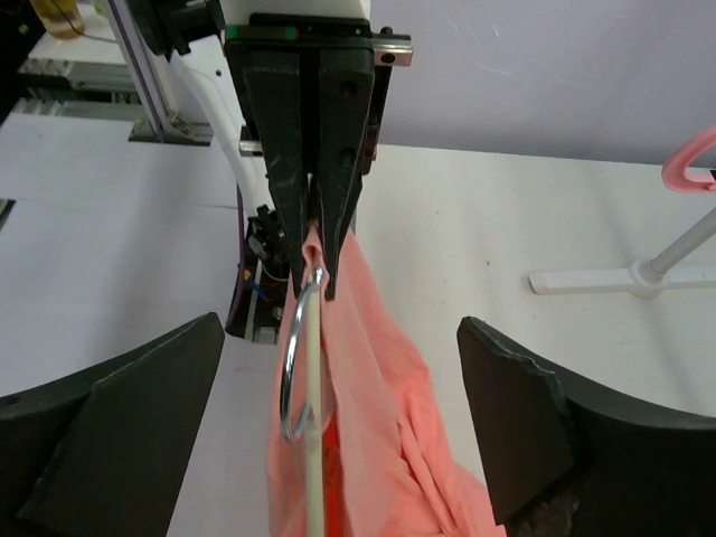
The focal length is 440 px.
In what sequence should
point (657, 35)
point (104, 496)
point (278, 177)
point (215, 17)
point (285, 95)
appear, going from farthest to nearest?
point (657, 35)
point (215, 17)
point (278, 177)
point (285, 95)
point (104, 496)

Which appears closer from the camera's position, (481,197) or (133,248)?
(133,248)

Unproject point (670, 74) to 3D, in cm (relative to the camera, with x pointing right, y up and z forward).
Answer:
(50.7, 32.6, 70.2)

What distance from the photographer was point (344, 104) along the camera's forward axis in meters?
0.183

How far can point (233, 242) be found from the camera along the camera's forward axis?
2.222 feet

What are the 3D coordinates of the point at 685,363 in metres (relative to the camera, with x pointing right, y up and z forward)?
(0.456, -0.123, 0.605)

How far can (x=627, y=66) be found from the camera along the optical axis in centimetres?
69.5

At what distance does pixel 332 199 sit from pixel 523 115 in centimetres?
69.6

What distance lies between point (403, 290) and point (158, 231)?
1.284 ft

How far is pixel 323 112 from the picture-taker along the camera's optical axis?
18.6cm

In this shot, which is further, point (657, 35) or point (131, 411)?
point (657, 35)

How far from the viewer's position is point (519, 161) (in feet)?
2.650

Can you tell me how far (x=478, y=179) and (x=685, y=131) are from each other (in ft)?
1.304

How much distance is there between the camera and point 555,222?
73.2 cm

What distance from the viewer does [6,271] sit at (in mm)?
630

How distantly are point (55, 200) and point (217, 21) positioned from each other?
1.463ft

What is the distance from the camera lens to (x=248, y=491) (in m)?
0.490

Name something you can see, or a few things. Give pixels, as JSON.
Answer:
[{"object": "hook", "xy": [289, 369]}]
